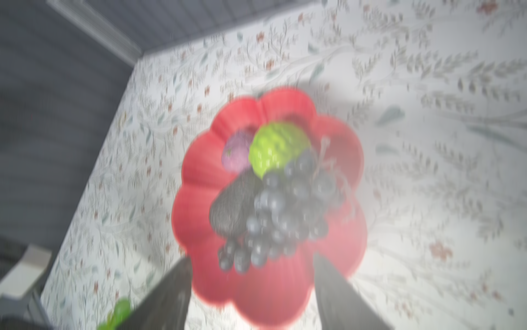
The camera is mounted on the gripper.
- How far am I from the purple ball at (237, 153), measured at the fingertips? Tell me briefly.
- 15.8 cm, roughly.
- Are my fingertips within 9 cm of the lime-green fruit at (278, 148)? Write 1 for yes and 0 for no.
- 0
